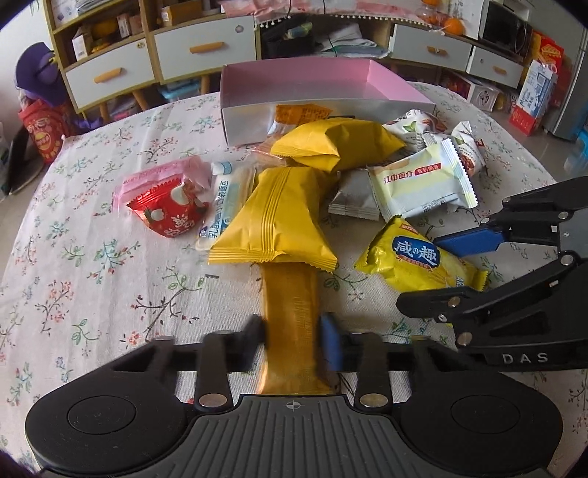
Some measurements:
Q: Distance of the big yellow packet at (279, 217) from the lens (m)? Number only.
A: 0.154
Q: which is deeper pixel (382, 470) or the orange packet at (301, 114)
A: orange packet at (301, 114)
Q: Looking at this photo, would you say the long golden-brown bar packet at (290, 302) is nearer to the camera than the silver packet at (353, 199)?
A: yes
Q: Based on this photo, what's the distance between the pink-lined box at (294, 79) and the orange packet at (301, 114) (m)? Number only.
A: 0.224
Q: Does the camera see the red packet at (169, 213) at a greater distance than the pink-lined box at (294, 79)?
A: no
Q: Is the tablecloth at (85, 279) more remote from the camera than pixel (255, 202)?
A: yes
